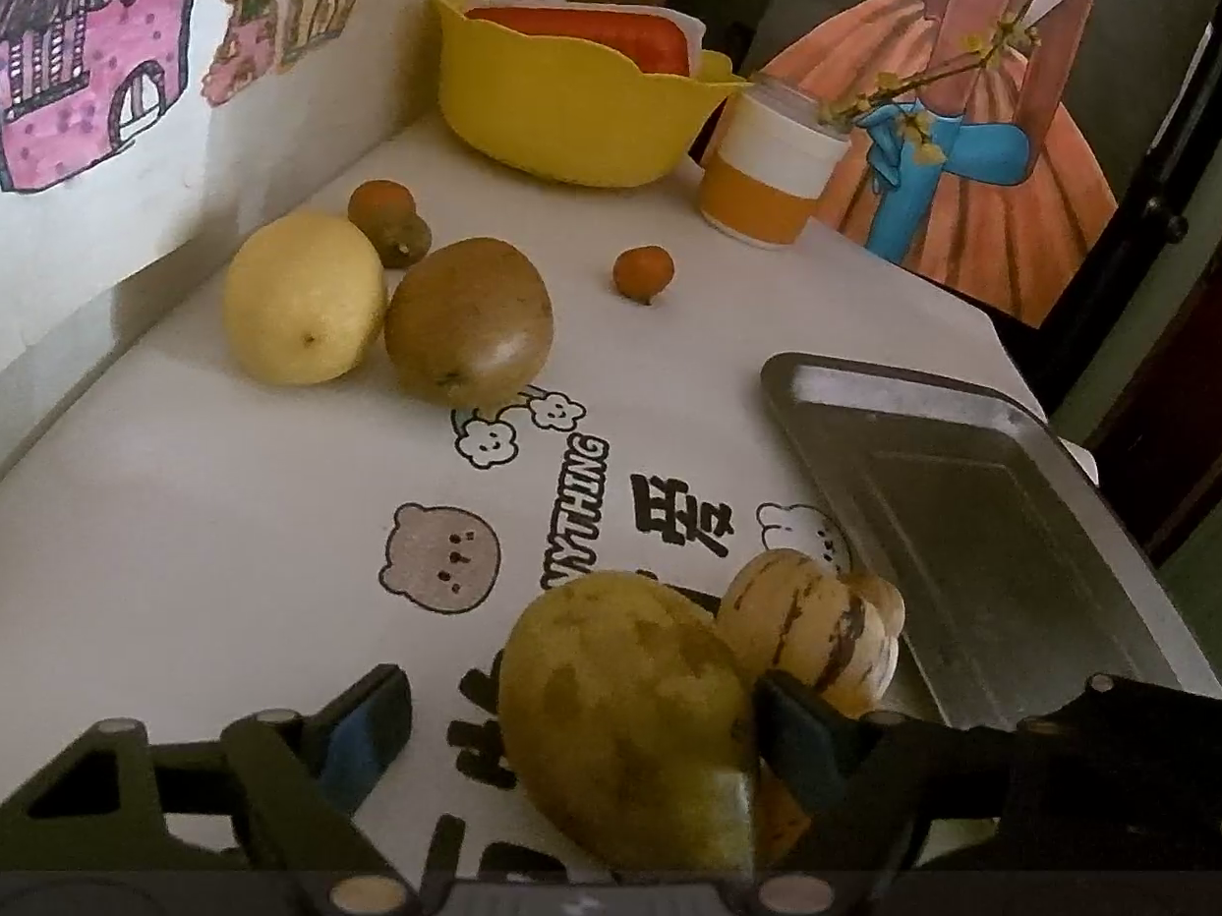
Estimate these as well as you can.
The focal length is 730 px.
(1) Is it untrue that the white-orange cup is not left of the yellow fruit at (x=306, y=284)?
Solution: no
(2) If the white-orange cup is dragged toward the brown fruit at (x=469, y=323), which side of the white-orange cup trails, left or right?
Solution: right
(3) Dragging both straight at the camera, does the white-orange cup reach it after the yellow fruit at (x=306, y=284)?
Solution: yes
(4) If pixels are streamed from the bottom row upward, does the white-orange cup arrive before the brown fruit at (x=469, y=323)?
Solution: no
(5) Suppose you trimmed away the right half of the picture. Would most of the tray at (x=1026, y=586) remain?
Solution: no
